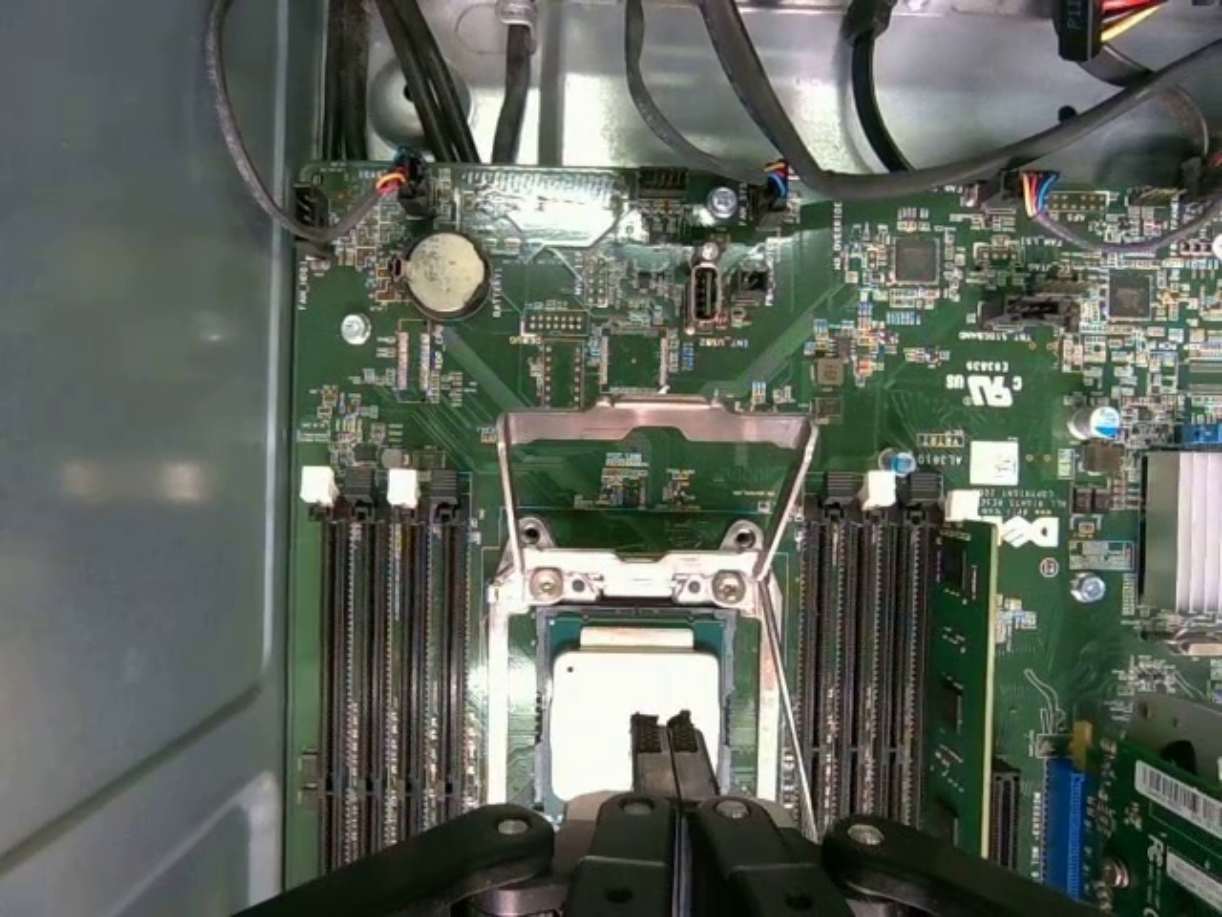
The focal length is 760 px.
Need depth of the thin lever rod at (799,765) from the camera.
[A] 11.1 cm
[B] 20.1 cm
B
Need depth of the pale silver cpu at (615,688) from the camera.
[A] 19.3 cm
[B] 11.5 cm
A
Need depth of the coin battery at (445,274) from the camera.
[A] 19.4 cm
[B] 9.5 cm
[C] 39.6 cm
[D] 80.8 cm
A
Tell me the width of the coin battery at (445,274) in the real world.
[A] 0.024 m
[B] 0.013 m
A
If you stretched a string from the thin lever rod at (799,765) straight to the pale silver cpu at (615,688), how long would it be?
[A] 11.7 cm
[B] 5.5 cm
B
